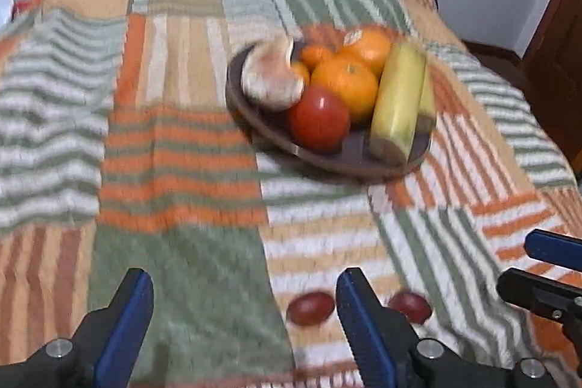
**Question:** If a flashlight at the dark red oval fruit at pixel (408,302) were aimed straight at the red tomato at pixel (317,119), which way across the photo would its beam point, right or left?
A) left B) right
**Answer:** A)

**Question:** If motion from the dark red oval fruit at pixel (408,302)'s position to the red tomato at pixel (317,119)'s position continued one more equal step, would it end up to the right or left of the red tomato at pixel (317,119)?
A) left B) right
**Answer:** A)

